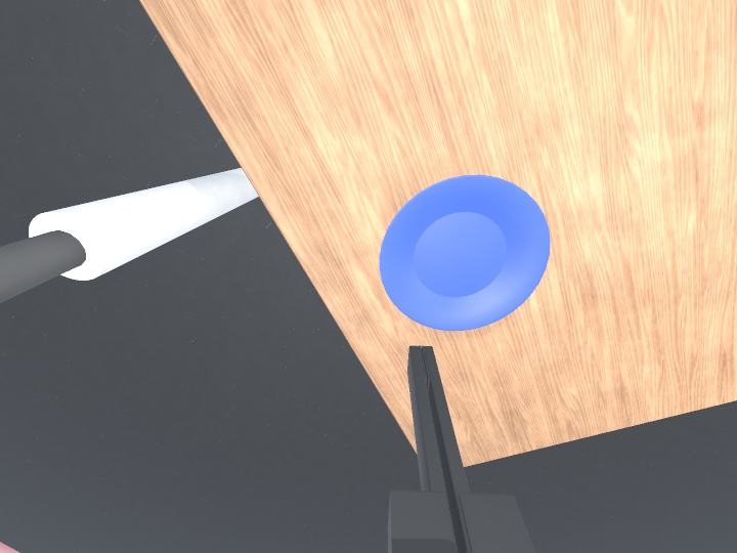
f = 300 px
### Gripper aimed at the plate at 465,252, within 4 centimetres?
Nope

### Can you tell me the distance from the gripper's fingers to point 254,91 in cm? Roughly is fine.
31 centimetres

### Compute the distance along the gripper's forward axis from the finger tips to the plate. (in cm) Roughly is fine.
24 centimetres

